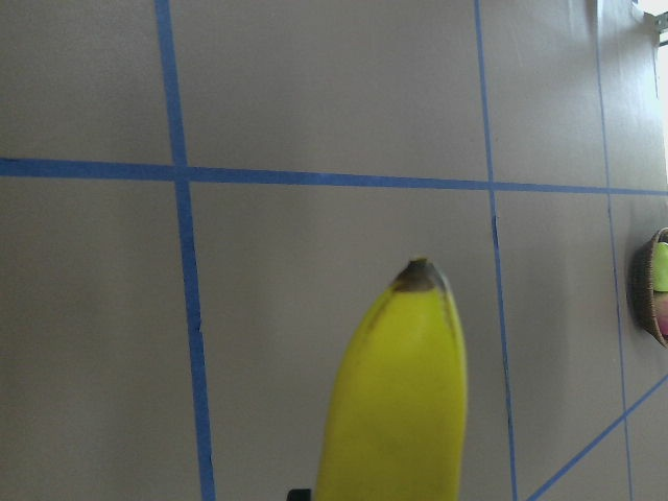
Q1. The spot at (338, 338) vs the spot at (414, 243), which is nearer the lens?
A1. spot at (338, 338)

Q2. The spot at (356, 263) vs the spot at (503, 205), which is nearer the lens?
A2. spot at (356, 263)

Q3. The spot at (478, 459) vs the spot at (87, 380), which is nearer the lens?
A3. spot at (87, 380)

Q4. Estimate depth: the spot at (233, 176). I need it in centimeters. Leave out the unit.
A4. 32.6

Q5. I need the actual distance from the spot at (503, 205) to the spot at (87, 380), not the on-screen one. I need it in centimeters. Leave out the unit.
A5. 45.4

